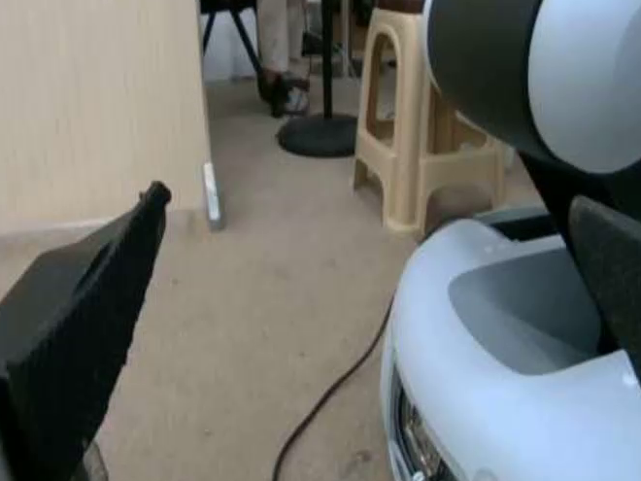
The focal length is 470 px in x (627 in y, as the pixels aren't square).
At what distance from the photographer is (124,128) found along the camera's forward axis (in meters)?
1.25

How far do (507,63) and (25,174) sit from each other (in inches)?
49.37

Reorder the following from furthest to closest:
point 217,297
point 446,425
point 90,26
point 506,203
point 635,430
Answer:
point 506,203, point 90,26, point 217,297, point 446,425, point 635,430

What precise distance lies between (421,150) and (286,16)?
968 mm

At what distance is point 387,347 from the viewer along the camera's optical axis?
62.1 cm

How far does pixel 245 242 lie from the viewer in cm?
120.9

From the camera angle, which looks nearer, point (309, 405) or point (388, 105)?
point (309, 405)

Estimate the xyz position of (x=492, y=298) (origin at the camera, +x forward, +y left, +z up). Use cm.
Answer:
(57.2, -21.1, -5.3)

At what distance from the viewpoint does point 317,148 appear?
1.72 meters

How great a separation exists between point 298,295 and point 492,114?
682mm

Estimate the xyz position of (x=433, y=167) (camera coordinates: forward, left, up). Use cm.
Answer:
(120.4, -29.2, 14.1)

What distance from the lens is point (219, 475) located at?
2.178ft

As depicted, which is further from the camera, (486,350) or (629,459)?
(486,350)

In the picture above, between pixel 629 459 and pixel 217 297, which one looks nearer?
pixel 629 459

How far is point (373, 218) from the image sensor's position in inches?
51.77

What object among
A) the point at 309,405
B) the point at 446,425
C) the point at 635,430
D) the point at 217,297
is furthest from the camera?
the point at 217,297

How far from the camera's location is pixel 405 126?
3.876 ft

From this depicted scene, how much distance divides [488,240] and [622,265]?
55.1cm

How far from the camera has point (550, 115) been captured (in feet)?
1.07

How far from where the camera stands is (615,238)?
10.1 centimetres

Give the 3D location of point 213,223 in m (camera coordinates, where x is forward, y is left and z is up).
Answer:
(1.264, 0.283, 0.036)

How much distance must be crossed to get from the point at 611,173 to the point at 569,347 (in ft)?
0.98

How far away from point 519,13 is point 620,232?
276 mm
